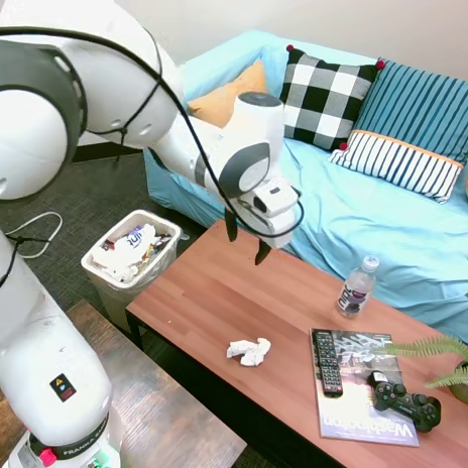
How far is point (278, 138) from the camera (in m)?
0.620
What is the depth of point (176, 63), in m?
0.390
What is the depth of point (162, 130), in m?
0.403
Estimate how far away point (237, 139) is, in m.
0.568
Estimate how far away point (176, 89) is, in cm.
38.4
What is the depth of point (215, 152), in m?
0.567
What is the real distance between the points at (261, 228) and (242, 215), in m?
0.057
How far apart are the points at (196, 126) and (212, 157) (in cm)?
7.0
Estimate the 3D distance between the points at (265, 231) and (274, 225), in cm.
4.5
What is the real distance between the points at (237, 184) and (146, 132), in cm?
21.6
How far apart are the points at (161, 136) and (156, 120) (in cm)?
3.0
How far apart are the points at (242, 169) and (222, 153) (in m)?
0.037
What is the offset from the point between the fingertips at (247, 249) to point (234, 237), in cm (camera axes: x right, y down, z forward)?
-2.6, -2.6, 1.8
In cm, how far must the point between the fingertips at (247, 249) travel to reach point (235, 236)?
4.1
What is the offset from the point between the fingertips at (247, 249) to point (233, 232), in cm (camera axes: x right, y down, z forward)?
-3.0, -3.7, 0.5
